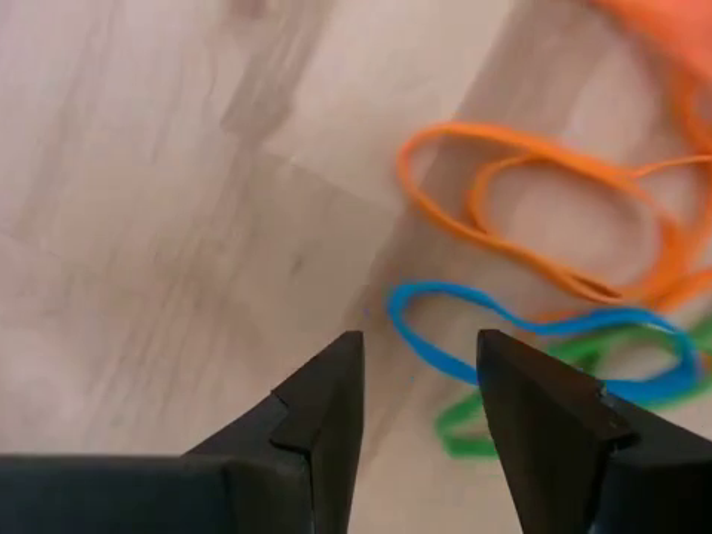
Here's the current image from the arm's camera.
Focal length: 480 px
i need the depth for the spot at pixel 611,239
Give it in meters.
0.121
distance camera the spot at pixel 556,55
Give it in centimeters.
11.3
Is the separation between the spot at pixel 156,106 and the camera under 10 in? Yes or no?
yes
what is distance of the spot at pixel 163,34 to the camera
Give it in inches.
4.0
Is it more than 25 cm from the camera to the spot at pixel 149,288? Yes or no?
no
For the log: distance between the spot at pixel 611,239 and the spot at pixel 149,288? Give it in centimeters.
11.5
